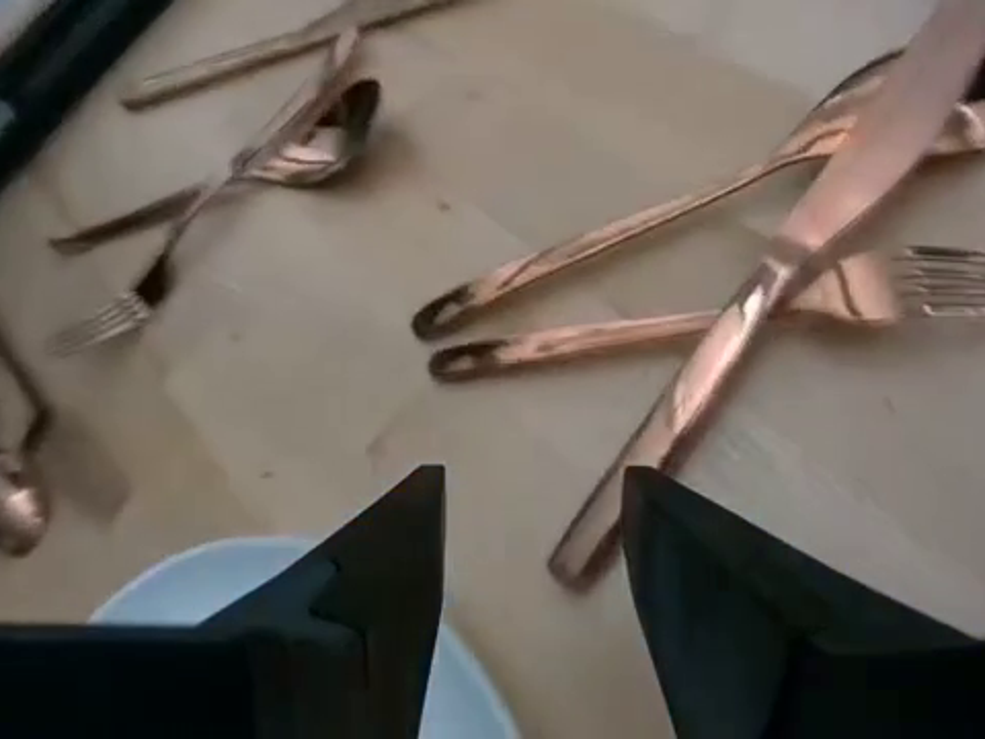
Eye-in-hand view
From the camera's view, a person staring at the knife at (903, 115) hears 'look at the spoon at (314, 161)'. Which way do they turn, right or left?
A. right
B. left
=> B
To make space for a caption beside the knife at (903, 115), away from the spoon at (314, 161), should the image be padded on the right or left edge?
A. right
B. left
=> A
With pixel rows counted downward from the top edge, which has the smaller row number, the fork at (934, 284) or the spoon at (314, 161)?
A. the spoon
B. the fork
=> A
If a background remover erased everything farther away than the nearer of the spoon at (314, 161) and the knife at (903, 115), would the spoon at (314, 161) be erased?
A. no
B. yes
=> B
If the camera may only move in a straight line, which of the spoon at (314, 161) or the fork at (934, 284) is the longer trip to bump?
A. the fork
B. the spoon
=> B
